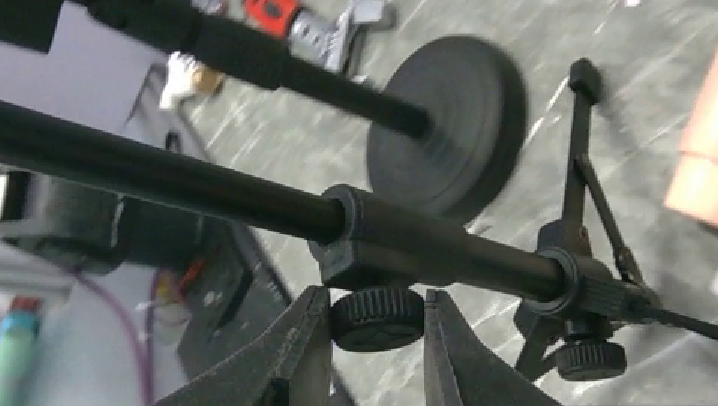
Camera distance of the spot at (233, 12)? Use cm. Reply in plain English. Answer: It's roughly 64.0 cm from the lens.
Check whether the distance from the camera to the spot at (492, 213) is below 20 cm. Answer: no
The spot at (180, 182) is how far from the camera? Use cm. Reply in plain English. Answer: Maybe 13.2 cm.
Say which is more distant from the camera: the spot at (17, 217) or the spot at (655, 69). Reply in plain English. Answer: The spot at (17, 217) lies farther out.
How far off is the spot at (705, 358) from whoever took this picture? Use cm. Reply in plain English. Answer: Around 22.6 cm.
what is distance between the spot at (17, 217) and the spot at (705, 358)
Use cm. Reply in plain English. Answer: Just about 44.5 cm.
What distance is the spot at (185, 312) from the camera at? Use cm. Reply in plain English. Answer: Depth: 56.2 cm.
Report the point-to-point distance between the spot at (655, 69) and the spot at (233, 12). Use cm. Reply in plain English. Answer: Around 46.2 cm.
